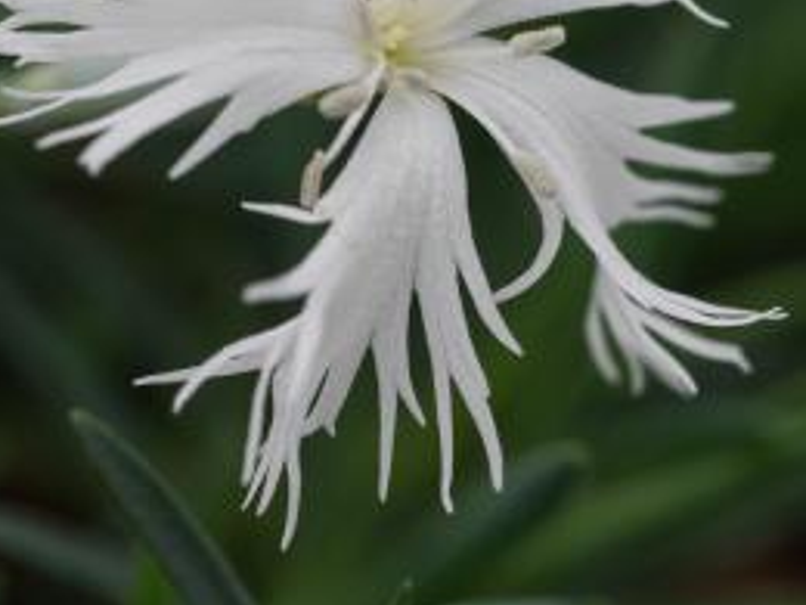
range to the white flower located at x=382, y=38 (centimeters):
13
